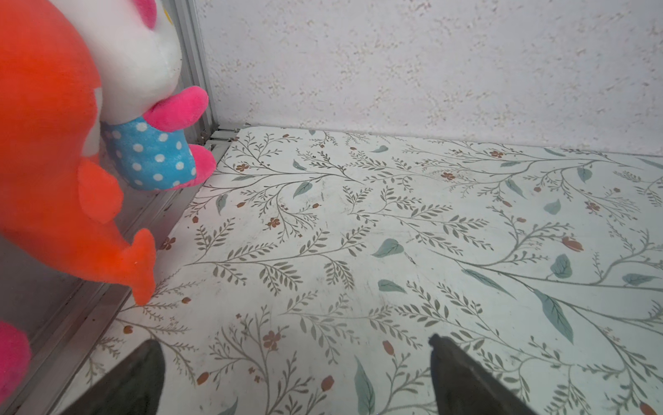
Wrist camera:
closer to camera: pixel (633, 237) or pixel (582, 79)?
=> Pixel (633, 237)
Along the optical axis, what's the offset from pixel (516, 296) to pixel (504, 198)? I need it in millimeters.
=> Around 81 mm
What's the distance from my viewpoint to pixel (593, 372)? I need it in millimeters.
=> Around 207 mm
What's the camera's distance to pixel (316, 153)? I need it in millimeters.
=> Around 380 mm
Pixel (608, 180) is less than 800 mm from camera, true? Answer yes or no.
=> Yes
